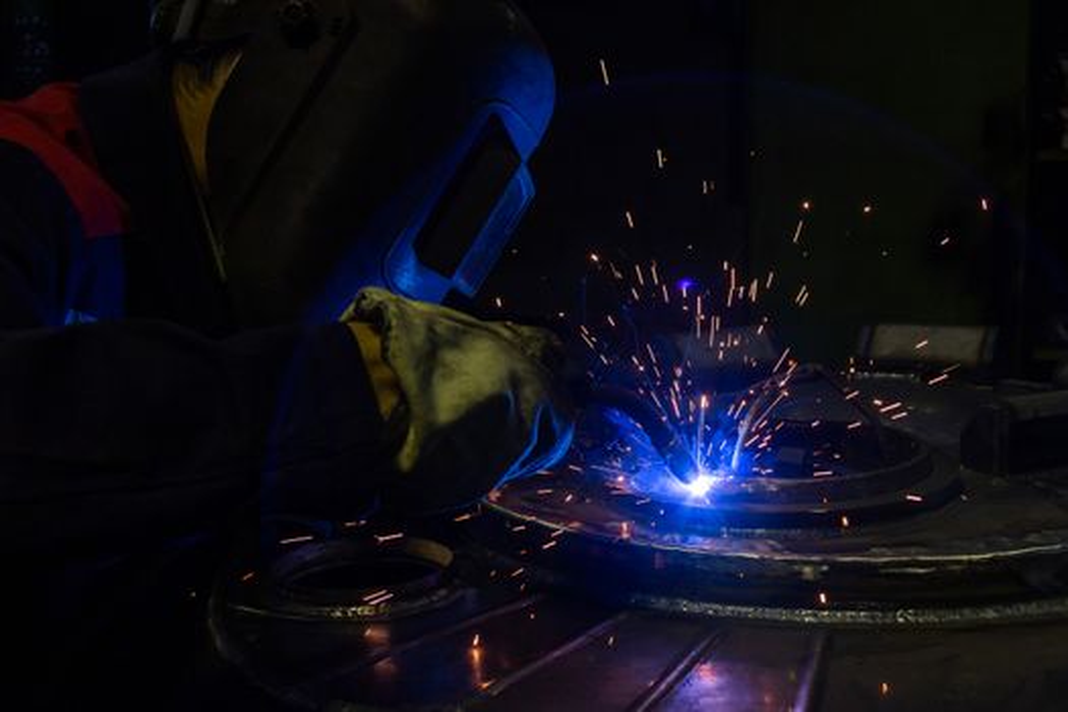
1. How long is the circular metal flange at (348, 580) from one end to the other in inches? No need to be exact.
It comes to about 6 inches.
2. Check whether the width of the work glove at (464, 397) is under 3 inches. Reply YES or NO.
NO
3. Depth comparison between the circular metal flange at (348, 580) and the work glove at (464, 397): which is farther?
The circular metal flange, by depth.
